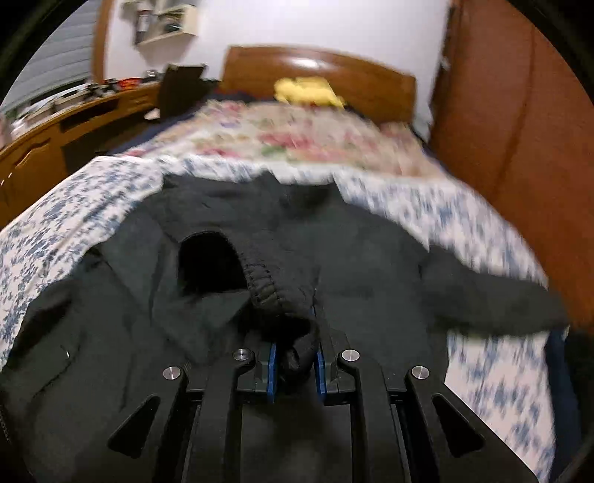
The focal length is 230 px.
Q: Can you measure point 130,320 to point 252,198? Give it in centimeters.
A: That's roughly 31.0 cm.
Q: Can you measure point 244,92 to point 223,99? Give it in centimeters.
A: That's roughly 16.3 cm.
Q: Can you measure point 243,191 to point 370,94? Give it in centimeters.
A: That's roughly 141.7 cm.
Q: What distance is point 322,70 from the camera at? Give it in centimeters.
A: Looks like 120.8 cm.
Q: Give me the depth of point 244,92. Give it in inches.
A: Maybe 51.5 in.
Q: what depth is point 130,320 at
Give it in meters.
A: 0.230 m from the camera.
